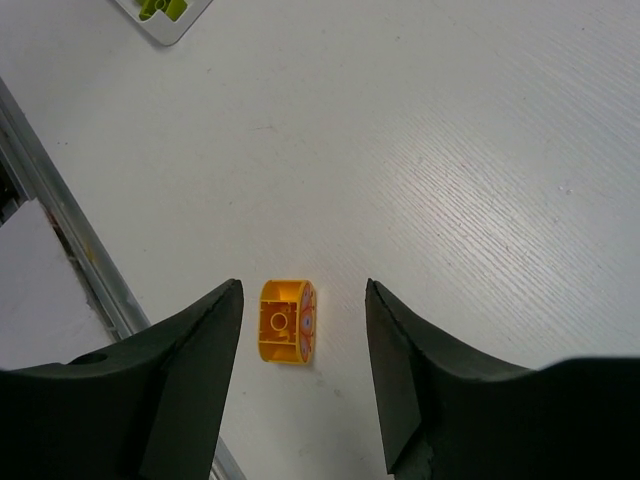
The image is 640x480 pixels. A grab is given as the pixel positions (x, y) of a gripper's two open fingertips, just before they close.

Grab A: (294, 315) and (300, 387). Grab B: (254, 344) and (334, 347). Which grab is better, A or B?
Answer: B

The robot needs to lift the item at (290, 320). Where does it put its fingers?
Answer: [[277, 269], [301, 376]]

